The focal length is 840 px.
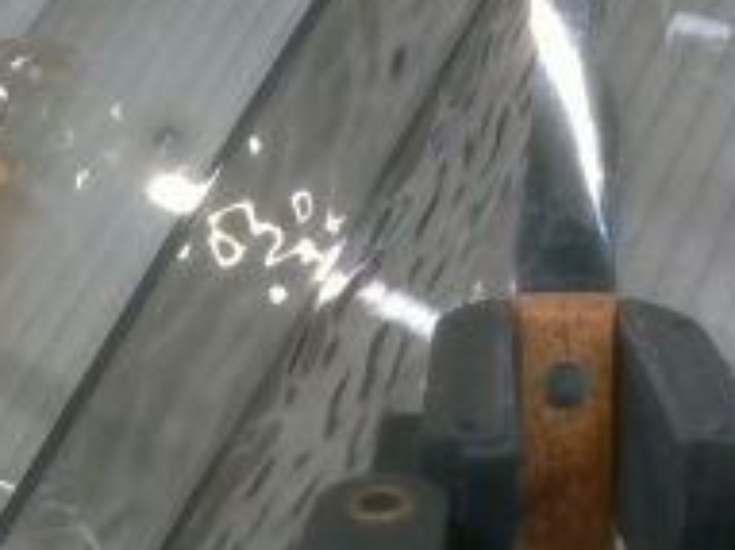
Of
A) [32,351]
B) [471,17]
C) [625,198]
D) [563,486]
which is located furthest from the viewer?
[32,351]

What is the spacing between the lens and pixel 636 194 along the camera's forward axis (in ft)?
0.75

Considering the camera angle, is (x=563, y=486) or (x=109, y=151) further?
(x=109, y=151)

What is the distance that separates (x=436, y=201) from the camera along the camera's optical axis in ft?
0.65

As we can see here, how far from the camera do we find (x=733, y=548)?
0.07 metres

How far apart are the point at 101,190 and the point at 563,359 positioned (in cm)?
22.1

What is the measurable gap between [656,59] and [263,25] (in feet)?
0.42

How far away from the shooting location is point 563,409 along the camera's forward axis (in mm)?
82

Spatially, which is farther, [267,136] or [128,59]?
[128,59]

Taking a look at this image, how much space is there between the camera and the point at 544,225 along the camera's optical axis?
3.45 inches

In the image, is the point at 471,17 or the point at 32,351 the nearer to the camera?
the point at 471,17

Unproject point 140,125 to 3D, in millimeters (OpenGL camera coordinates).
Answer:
(-71, 48, -282)

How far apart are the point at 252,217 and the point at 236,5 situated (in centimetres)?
12.6

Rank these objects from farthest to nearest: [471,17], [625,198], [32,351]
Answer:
[32,351], [625,198], [471,17]

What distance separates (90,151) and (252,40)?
63 millimetres

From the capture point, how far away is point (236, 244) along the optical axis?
0.19 meters

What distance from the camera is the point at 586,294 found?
84 millimetres

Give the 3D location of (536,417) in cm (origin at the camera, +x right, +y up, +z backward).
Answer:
(1.7, -1.4, -8.2)

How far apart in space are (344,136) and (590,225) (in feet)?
0.44

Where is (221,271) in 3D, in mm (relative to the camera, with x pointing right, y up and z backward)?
(-31, 1, -190)

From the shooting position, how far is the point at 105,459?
17.8cm

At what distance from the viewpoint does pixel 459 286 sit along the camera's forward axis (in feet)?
0.76
